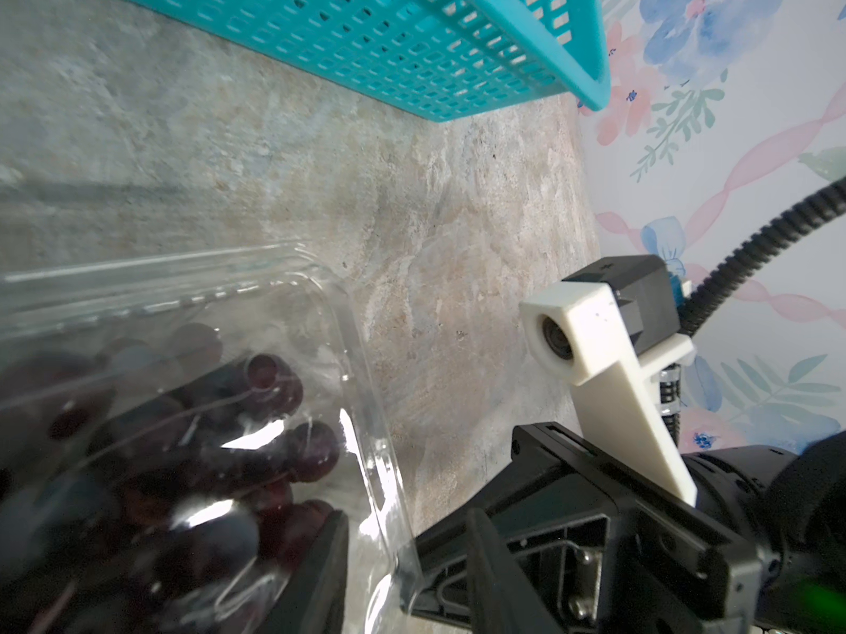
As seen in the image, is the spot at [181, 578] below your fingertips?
yes
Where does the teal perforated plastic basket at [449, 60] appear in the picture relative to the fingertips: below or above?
above
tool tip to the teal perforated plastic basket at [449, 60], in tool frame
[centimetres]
right: 2.0cm, up: 11.7cm, forward: 14.2cm
